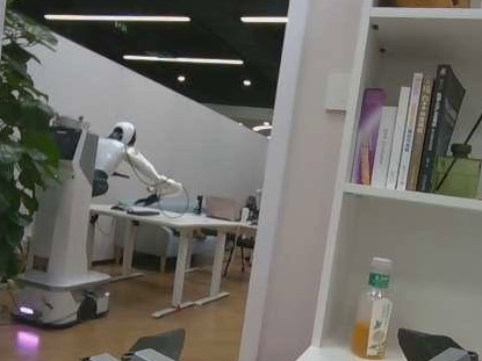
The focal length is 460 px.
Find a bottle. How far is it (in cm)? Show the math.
Location: (374, 307)
Opposite edges: (366, 357), (382, 257)
Size in the image = sqrt((382 - 366)^2 + (357 - 257)^2) = 101 px
Physical size: about 20.1 cm
Distance from the camera = focal length * physical size / size in the image = 460 * 20.1 / 101 = 91.5 cm
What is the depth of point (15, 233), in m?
2.25
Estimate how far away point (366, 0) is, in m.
0.88
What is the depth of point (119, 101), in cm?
453.7
